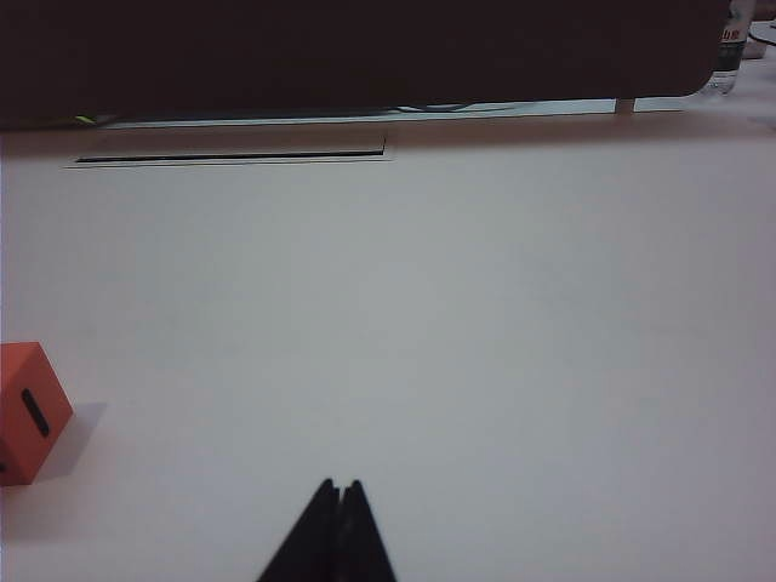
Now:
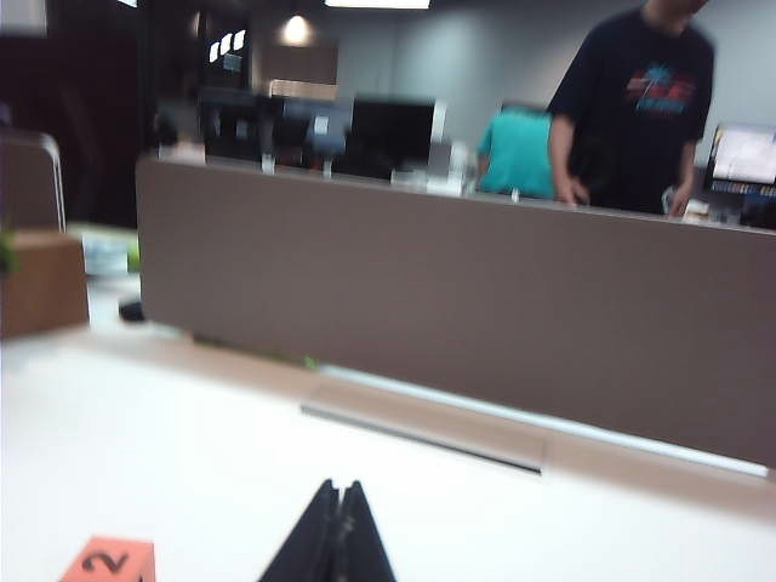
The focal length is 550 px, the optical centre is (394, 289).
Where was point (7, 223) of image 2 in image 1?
out of view
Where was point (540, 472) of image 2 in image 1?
[383, 154]
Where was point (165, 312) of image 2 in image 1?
out of view
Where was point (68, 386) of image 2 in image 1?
out of view
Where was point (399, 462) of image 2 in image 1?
[212, 179]
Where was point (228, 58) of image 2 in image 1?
out of view
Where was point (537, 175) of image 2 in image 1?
out of view
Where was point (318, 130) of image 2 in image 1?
out of view
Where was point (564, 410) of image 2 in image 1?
[401, 90]
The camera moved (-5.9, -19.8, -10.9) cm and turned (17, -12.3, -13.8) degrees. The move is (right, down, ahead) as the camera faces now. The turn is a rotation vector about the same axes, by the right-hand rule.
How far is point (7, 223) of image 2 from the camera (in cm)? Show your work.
Match in image 1: out of view, so can't triangulate
Estimated depth ≈ 113.8 cm
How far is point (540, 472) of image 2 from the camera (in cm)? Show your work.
Match in image 1: (383, 154)
Lens distortion: small
Without the rotation = (383, 154) rotated by (-17, 12.3, 13.8) degrees = (514, 333)
Parallax in y = 333 − 472 = -139 px
Pixels from centre = 333 − 289 = 44 px
Depth = (focal length × move down − pixels from centre × move ahead) / parallax = (550 × (-19.8) − 44 × (-10.9)) / (-139) = (-10890 − (-479.6)) / (-139) = -10410.4 / (-139) = 74.9 cm
